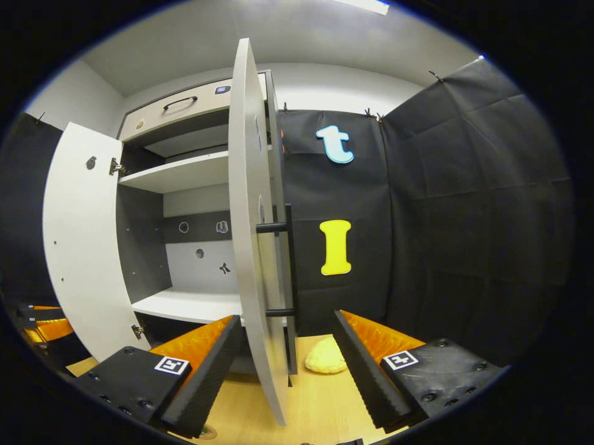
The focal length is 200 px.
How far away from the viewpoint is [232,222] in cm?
14.8

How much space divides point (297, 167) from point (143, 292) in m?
0.932

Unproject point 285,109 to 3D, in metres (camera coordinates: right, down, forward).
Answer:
(-0.054, -0.779, 1.015)

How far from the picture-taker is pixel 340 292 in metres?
0.946

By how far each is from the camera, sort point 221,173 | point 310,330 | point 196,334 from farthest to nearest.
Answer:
point 310,330, point 221,173, point 196,334

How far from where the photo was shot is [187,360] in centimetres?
6.5

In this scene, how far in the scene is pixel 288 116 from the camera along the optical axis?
101.2 centimetres

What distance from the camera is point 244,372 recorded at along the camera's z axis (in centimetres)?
40.5

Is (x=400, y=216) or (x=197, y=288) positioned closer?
(x=197, y=288)

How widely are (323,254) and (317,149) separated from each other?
2.060 ft

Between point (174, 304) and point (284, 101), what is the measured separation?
134.8 centimetres

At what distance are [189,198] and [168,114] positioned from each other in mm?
365

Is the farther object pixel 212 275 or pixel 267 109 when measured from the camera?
pixel 212 275

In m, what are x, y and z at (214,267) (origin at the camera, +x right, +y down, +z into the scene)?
(-0.290, 0.180, 0.637)

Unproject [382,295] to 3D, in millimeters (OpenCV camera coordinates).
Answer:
(481, 451, 956)

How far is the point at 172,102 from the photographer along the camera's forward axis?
408mm

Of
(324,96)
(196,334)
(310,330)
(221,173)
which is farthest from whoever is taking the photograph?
(324,96)

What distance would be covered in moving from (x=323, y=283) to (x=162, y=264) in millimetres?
748

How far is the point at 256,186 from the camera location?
7.84 inches

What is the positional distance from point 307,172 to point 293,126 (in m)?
0.338

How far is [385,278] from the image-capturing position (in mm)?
963

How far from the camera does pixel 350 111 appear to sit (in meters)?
1.064

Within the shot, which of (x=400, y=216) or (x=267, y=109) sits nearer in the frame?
(x=267, y=109)
